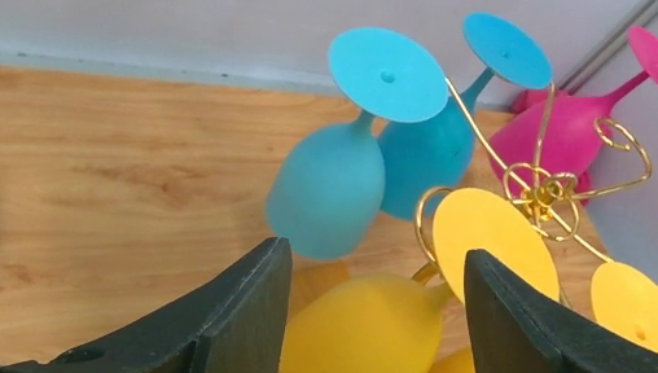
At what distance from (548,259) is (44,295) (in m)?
0.422

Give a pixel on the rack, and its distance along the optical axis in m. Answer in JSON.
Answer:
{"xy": [544, 187], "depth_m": 0.332}

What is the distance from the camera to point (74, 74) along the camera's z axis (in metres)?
0.638

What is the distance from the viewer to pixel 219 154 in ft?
2.167

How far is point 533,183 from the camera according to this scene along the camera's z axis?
374 millimetres

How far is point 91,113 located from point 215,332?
0.591 meters

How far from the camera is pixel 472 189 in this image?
0.884 feet

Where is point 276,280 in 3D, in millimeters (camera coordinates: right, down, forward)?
(-12, 22, 132)

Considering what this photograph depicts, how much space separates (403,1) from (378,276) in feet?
1.650

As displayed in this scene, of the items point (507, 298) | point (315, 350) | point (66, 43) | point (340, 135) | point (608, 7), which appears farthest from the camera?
point (608, 7)

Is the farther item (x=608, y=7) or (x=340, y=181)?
(x=608, y=7)

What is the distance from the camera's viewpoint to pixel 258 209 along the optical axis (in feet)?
2.098

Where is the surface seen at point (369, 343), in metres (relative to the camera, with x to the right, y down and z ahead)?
(0.023, 0.086, 0.304)

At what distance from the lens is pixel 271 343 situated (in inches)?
5.05

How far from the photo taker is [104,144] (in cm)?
60.5

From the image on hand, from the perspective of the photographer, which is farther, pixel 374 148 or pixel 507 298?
pixel 374 148

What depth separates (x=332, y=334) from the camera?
0.323m

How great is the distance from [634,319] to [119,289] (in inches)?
16.96
